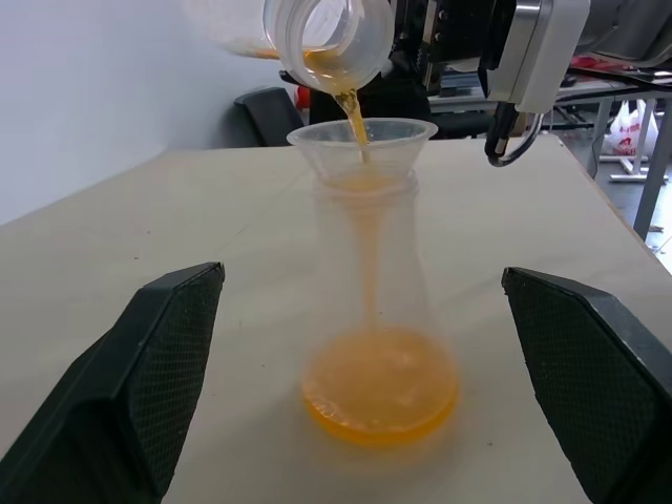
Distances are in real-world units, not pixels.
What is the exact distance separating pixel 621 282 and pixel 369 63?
0.913 feet

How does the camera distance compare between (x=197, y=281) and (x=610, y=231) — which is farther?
(x=610, y=231)

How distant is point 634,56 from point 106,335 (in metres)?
0.274

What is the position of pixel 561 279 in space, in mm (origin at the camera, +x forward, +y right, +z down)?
(87, 48, 6)

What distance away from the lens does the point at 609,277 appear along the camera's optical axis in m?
0.335

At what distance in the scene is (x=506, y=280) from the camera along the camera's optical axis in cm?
10.6

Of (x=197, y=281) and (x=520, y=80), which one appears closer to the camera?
(x=197, y=281)

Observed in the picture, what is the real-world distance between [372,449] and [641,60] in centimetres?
25.0

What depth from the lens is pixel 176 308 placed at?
7.3cm

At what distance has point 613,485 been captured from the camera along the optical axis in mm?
63

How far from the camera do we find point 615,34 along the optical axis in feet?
0.690

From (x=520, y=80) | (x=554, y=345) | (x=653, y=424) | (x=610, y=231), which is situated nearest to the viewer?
(x=653, y=424)

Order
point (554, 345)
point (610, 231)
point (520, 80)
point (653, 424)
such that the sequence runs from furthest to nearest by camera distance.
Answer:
point (610, 231) → point (520, 80) → point (554, 345) → point (653, 424)

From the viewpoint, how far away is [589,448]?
2.69 inches

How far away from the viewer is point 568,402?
7.4cm

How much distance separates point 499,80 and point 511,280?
0.114 metres

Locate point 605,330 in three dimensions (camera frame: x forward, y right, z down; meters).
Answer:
(0.067, 0.044, 0.013)

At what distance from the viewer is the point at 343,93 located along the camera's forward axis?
18.8cm

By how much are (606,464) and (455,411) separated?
0.170m

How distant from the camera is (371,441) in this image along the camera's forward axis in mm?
211

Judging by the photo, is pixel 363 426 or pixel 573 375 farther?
pixel 363 426

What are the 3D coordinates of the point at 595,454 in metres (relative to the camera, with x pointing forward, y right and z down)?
(0.067, 0.043, 0.033)
